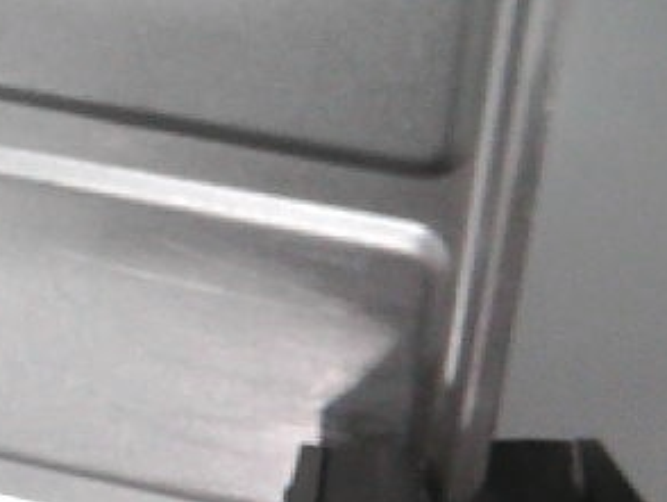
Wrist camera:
In camera coordinates, the spot at [91, 414] has a depth of 140 millimetres.
The image puts the spot at [255, 300] at a depth of 128 millimetres.
The estimated distance from the spot at [264, 103] to the spot at [91, 414] is 46 millimetres.
Comparing the spot at [19, 350] with the spot at [482, 246], the object at greater depth is the spot at [19, 350].
Along the camera's viewing axis, the spot at [264, 103] is 119 millimetres out.
The spot at [85, 191] and the spot at [255, 300] sit about 23 millimetres from each other.
The z-distance from the camera to the spot at [85, 191] is 129 millimetres.
The spot at [395, 144] has a depth from the camera of 116 millimetres.
